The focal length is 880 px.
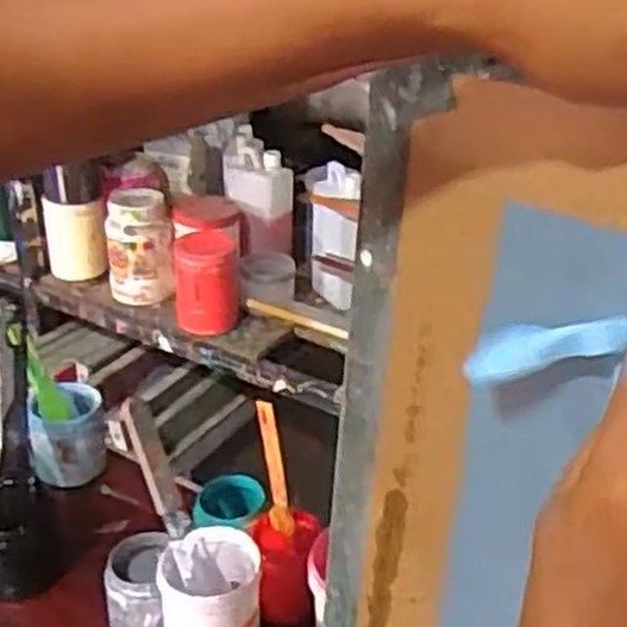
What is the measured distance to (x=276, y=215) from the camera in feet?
4.639

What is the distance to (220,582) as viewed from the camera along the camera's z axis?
0.870 m

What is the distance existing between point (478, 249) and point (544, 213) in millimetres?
37

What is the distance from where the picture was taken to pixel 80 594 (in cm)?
100.9

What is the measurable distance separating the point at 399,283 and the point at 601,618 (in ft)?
0.572

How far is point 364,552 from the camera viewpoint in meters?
0.486

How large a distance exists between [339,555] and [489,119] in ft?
0.877

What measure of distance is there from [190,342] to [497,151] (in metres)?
1.019

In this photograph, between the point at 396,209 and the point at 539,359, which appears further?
the point at 396,209

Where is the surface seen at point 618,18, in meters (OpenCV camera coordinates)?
(0.098, -0.095, 0.273)

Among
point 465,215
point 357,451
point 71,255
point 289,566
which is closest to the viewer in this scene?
point 465,215

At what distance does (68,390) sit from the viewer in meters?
1.162

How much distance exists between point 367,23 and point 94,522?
0.954m

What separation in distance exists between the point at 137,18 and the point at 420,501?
10.46 inches

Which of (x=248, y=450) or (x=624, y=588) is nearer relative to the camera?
(x=624, y=588)

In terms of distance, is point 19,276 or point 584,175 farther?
point 19,276

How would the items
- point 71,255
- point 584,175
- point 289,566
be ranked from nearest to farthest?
point 584,175 → point 289,566 → point 71,255

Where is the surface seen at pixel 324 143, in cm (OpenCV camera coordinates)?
(2.4, -34.7, 179.0)

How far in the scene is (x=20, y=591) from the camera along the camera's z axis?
99.8 cm

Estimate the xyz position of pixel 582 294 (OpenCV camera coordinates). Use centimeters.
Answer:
(10.9, -0.8, 34.8)

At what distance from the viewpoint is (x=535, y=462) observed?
0.406m

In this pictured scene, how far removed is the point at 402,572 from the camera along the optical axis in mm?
472

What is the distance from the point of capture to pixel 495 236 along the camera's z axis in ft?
1.209
